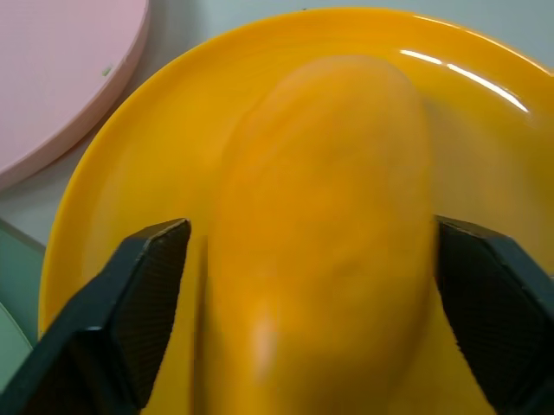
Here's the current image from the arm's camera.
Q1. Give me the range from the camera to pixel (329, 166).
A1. It's roughly 0.077 meters from the lens.

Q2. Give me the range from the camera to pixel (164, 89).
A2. It's roughly 0.135 meters from the lens.

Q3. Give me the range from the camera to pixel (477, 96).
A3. It's roughly 0.131 meters from the lens.

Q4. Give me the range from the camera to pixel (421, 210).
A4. It's roughly 0.081 meters from the lens.

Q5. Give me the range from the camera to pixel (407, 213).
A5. It's roughly 0.078 meters from the lens.

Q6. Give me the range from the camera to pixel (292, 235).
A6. It's roughly 0.073 meters from the lens.

